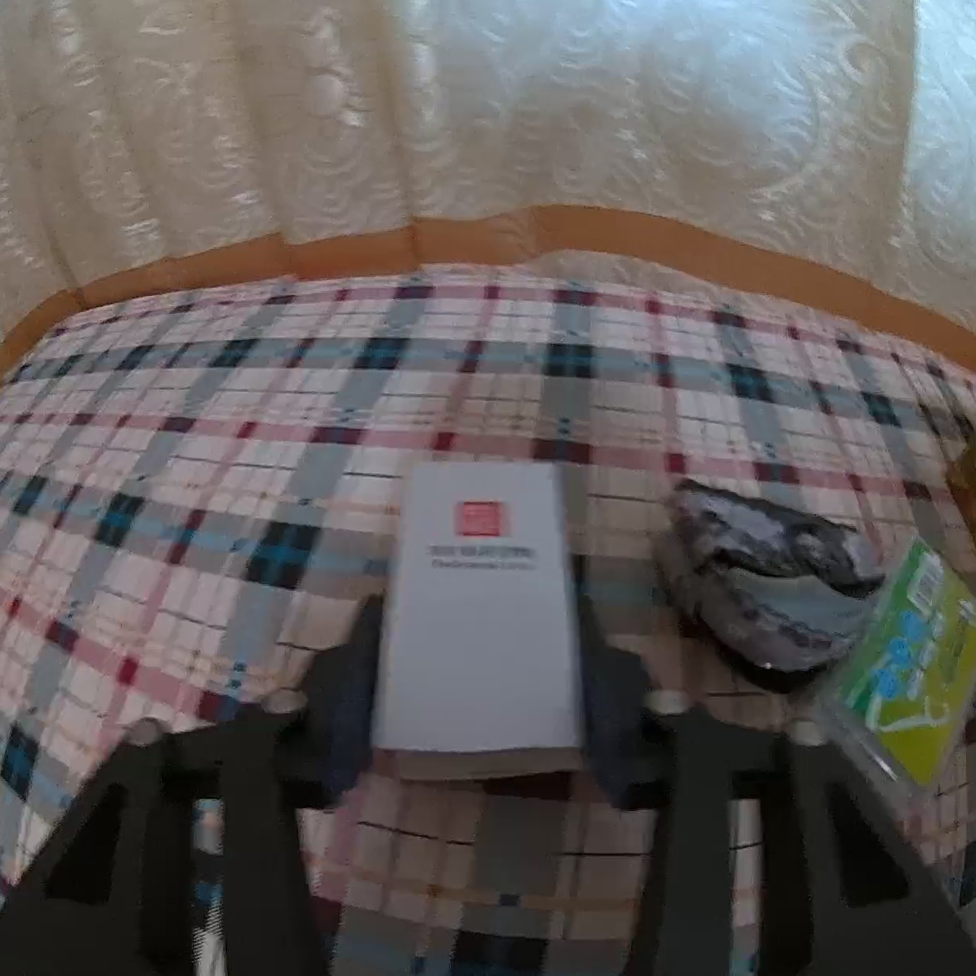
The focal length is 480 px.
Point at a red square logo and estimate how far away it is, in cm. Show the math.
Location: (478, 516)
Edges: (456, 518), (505, 518)
Size in the image = 505 − 456 = 49 px
True size ≈ 1.2 cm
Depth = focal length × true size / size in the image = 480 × 1.2 / 49 = 11.8 cm
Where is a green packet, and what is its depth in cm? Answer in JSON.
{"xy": [864, 702], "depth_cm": 8.0}
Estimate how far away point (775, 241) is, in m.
0.204
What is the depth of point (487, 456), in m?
0.166
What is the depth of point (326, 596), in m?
0.135
